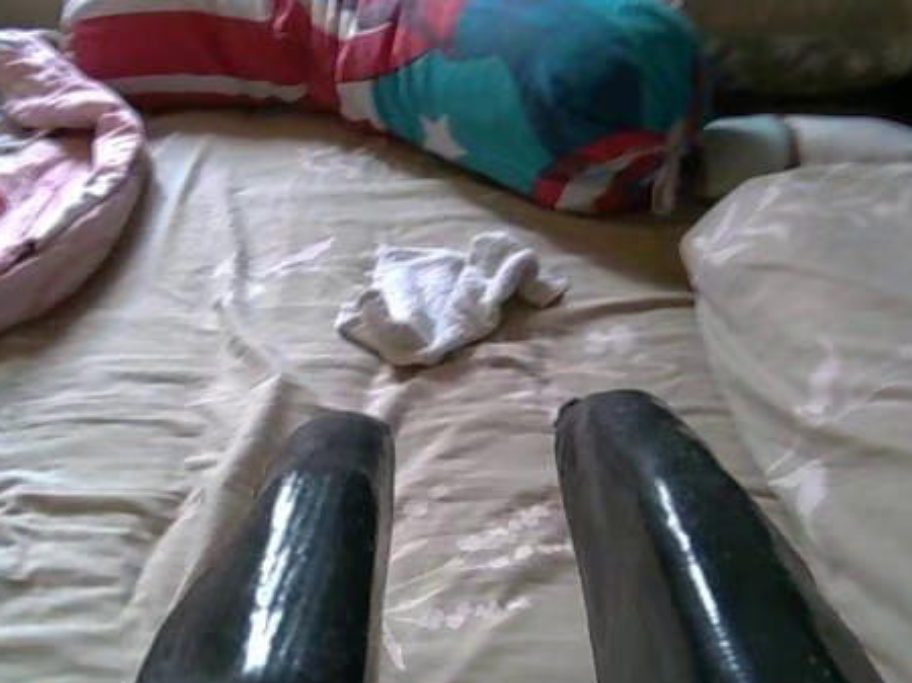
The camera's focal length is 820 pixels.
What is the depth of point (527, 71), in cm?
74.2
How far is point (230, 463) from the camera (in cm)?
57.1
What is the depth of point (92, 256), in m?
0.78
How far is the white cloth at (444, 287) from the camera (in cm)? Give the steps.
Physical span ≈ 18.0 cm
Opposite edges: (348, 337), (526, 245)
Apparent span = √((526 - 348)² + (337 - 245)²) = 200 px
Distance from the camera = focal length × physical span / apparent span = 820 × 18.0 / 200 = 73.8 cm
